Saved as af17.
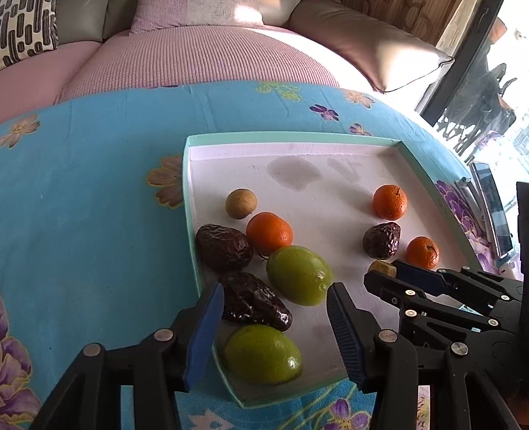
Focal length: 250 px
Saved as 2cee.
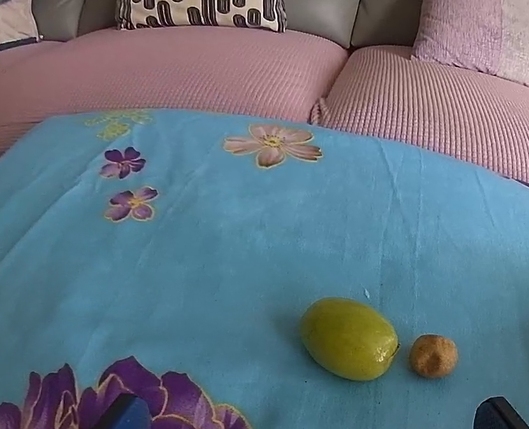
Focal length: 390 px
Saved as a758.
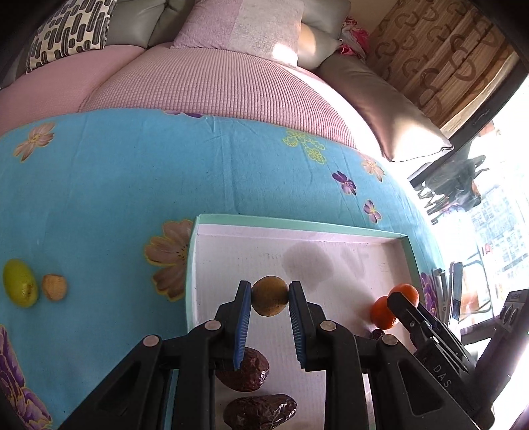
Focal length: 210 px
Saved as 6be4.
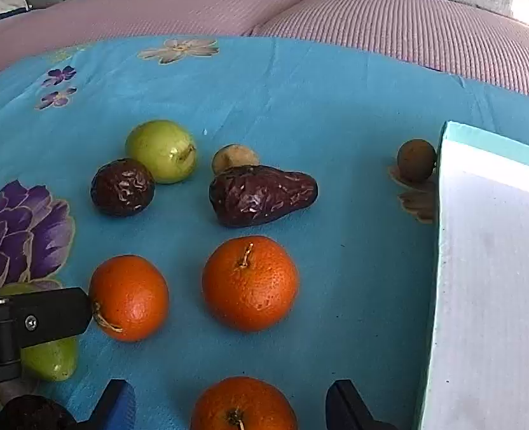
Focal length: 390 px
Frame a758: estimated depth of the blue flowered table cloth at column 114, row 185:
0.161 m
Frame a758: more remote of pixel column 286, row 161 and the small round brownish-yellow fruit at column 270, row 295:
pixel column 286, row 161
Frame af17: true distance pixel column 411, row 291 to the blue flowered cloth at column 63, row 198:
0.308 m
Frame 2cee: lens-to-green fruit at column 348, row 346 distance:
0.168 m
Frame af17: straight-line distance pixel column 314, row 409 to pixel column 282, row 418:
0.023 m
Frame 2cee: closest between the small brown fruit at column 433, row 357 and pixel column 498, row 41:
the small brown fruit at column 433, row 357
